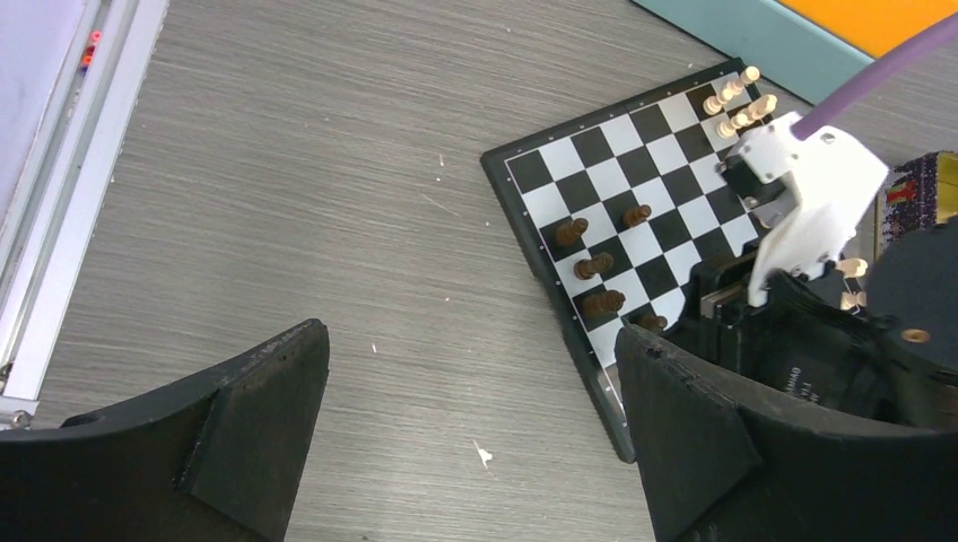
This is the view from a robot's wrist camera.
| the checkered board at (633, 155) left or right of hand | right |
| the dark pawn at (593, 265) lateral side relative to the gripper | right |
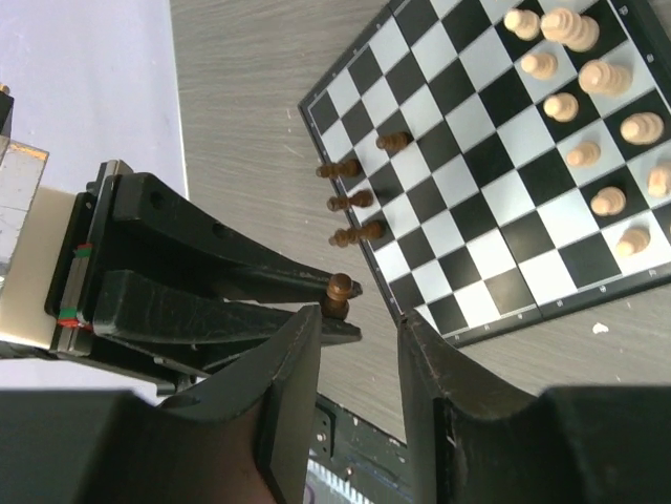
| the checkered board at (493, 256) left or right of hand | right |
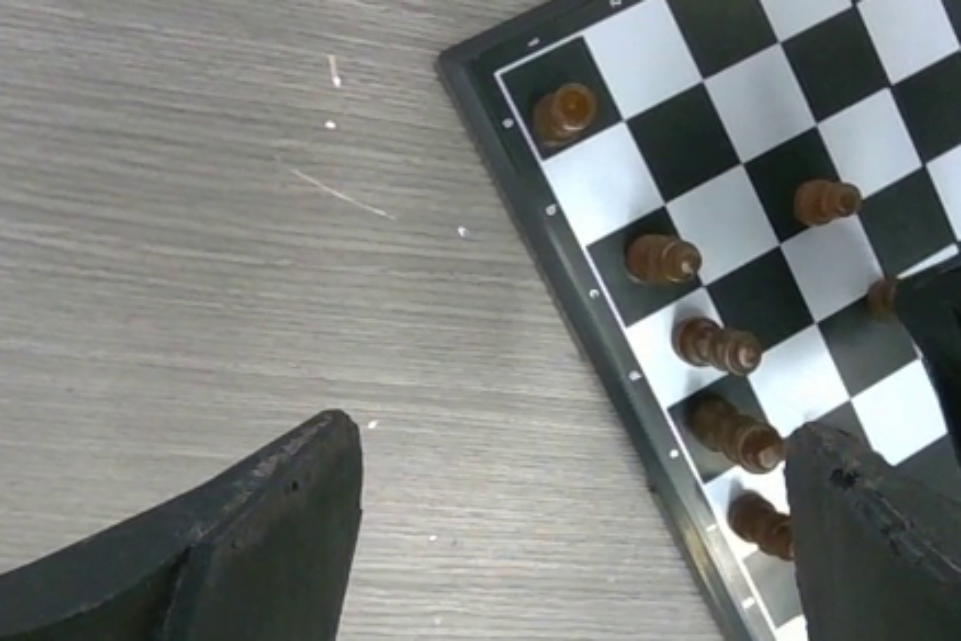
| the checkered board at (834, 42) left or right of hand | right |
